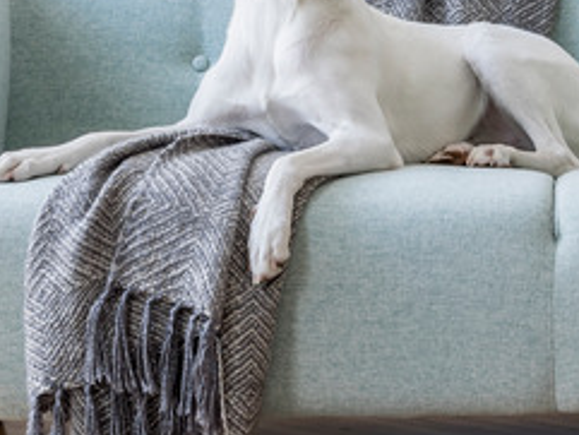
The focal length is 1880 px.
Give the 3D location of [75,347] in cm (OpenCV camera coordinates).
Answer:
(-25, 15, 221)

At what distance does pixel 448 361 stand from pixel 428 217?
17 centimetres

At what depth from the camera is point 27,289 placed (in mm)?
2236

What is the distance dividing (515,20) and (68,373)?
3.44ft

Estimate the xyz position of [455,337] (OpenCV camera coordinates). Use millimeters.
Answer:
(196, 142, 2227)

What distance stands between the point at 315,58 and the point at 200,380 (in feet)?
1.97

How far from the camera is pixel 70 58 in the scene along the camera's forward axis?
3005 millimetres

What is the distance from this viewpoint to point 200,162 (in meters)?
2.37

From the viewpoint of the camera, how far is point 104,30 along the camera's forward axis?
3.01m

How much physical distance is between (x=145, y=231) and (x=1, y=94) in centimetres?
75

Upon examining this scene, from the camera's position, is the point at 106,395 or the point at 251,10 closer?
the point at 106,395

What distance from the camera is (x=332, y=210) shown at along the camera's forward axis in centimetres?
227

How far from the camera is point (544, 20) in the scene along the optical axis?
292 centimetres

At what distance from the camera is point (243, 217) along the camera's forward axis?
225cm

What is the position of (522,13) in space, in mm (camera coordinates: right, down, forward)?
(363, -319, 2921)

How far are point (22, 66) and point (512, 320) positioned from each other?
3.60 ft

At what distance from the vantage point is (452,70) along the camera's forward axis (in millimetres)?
2767

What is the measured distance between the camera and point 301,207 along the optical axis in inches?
89.4

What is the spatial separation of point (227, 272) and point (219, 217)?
8 cm

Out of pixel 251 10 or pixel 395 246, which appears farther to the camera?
pixel 251 10
